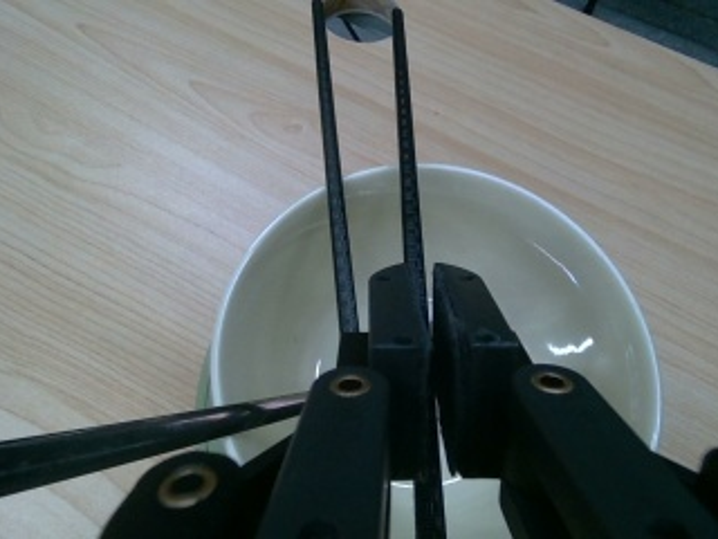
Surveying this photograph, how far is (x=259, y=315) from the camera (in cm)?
14.3

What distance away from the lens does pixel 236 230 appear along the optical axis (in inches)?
8.80

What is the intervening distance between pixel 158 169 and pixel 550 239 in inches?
7.11

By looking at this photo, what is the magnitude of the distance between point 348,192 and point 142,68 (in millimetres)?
179

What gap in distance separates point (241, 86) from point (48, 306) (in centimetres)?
14.2

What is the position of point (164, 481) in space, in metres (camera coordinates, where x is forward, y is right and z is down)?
(0.057, -0.022, 0.024)

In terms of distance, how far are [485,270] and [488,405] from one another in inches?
4.24

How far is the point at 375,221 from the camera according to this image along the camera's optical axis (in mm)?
164

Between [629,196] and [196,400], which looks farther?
[629,196]

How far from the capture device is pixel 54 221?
0.220m

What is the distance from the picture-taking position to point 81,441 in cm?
7.7

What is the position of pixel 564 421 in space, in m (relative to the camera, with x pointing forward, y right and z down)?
(0.060, 0.026, 0.019)

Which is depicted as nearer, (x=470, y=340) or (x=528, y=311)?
(x=470, y=340)

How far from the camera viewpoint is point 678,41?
1287 millimetres

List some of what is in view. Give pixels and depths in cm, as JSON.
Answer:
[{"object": "bowl", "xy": [566, 304], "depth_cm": 15.9}, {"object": "dark thin rod", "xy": [75, 448], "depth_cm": 7.5}]

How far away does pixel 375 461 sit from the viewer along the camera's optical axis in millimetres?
56

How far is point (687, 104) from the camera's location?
27.8cm

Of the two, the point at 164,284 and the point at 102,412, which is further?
the point at 164,284
